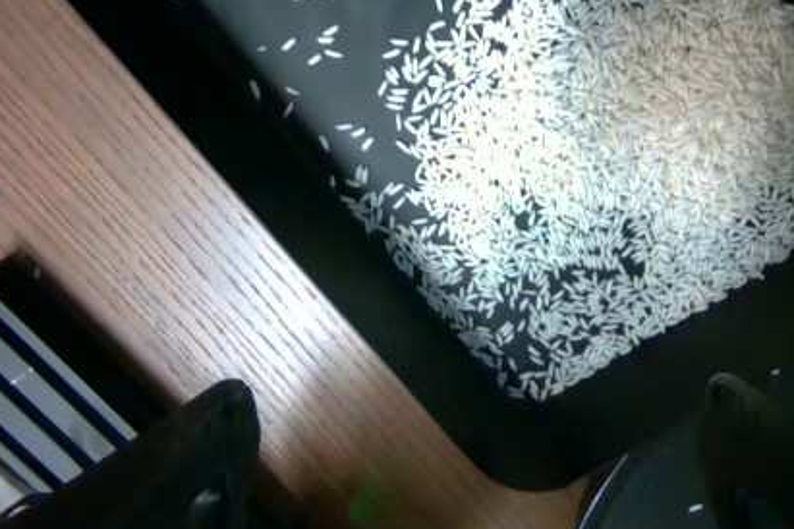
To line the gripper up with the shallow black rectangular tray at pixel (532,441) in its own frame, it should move 2.3 cm right and 12.6 cm down.
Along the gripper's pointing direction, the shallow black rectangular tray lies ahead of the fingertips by 10.8 cm.
